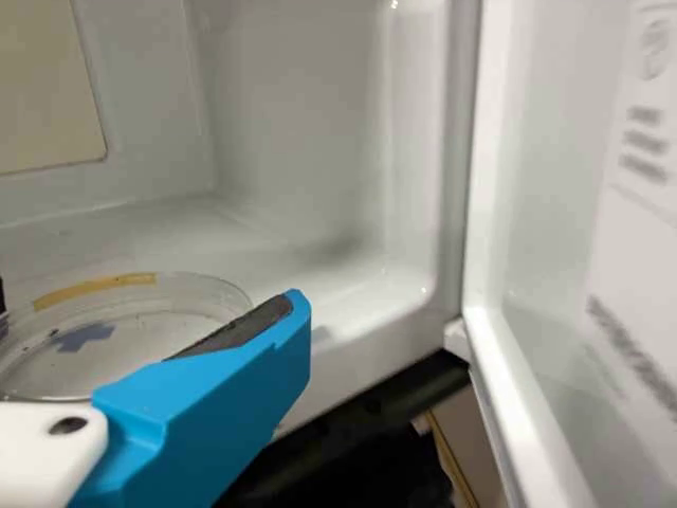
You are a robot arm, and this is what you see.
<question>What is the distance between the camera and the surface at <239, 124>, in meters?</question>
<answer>Somewhere near 0.350 meters.</answer>
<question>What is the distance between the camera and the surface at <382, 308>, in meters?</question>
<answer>Somewhere near 0.217 meters.</answer>
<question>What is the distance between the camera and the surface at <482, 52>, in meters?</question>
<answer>Somewhere near 0.170 meters.</answer>
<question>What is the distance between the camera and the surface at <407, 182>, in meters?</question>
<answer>Somewhere near 0.215 meters.</answer>
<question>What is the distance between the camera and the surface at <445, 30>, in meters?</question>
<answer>Somewhere near 0.179 meters.</answer>
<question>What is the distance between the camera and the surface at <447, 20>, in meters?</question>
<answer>Somewhere near 0.178 meters.</answer>
